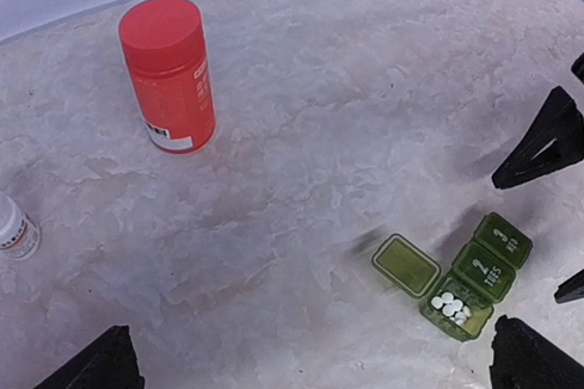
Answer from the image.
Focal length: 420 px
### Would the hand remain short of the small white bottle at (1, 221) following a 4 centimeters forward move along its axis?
Yes.

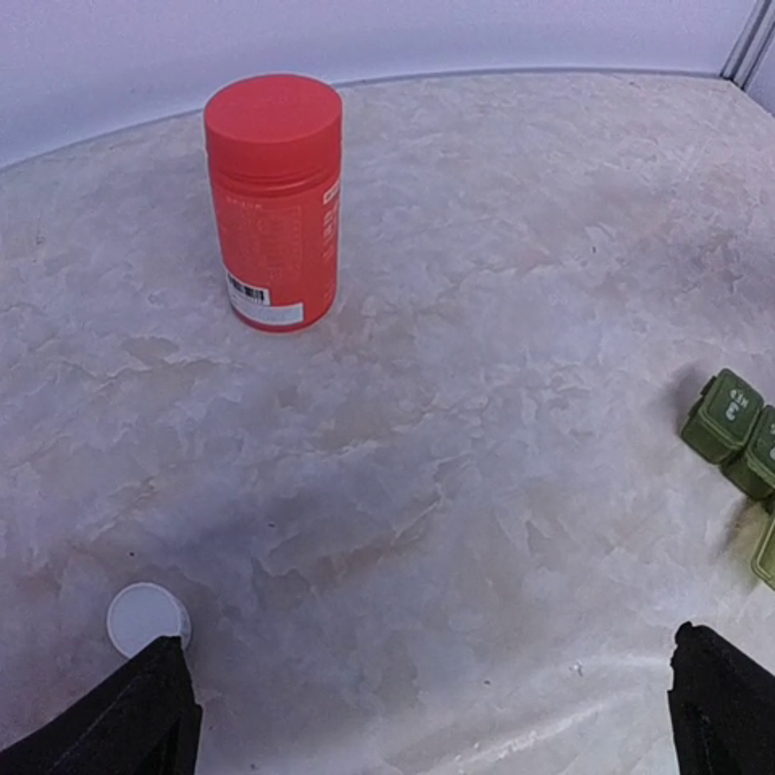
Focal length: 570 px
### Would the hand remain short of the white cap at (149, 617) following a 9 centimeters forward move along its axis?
No.

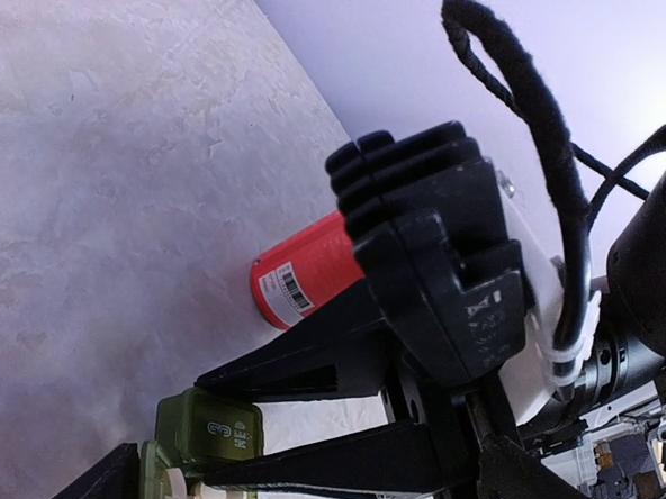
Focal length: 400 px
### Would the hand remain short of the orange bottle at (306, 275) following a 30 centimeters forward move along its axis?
No.

